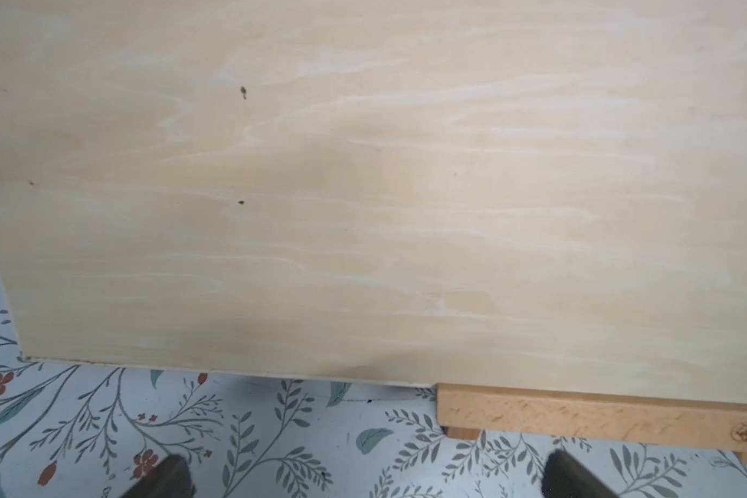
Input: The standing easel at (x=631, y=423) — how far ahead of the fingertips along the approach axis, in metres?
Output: 0.058 m
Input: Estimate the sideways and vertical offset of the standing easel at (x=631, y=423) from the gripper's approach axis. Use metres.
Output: right: 0.126 m; down: 0.052 m
